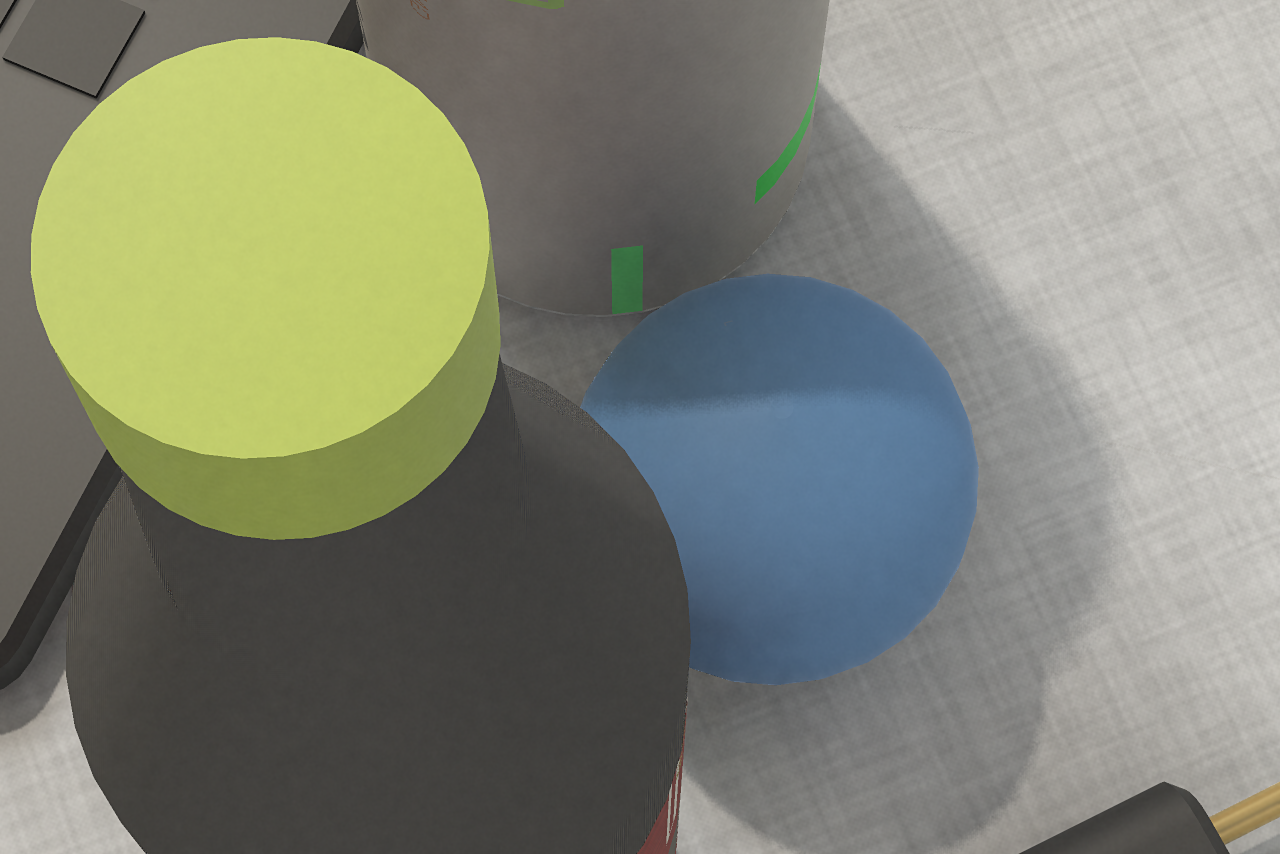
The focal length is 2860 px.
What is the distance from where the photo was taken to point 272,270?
0.611 feet

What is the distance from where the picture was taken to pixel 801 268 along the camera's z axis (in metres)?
0.437

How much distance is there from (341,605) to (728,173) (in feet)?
0.630

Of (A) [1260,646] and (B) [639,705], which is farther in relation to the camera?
(A) [1260,646]

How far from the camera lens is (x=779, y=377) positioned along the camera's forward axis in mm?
371

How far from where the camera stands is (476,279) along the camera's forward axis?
0.186m

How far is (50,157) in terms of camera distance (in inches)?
16.93

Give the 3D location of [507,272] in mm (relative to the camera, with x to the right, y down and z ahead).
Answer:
(-20, -23, 421)

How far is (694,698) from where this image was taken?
0.414 metres

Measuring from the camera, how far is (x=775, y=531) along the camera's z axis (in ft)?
1.207

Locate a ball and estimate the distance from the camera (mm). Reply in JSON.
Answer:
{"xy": [794, 470], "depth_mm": 367}

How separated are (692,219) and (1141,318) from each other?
0.076 metres

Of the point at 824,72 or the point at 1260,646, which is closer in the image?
the point at 1260,646

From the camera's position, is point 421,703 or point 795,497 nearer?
point 421,703

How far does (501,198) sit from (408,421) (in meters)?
0.212

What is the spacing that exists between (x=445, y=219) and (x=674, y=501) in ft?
0.609

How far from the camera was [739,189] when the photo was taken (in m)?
0.404

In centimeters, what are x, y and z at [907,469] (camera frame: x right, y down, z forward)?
(3.5, 0.6, 37.3)
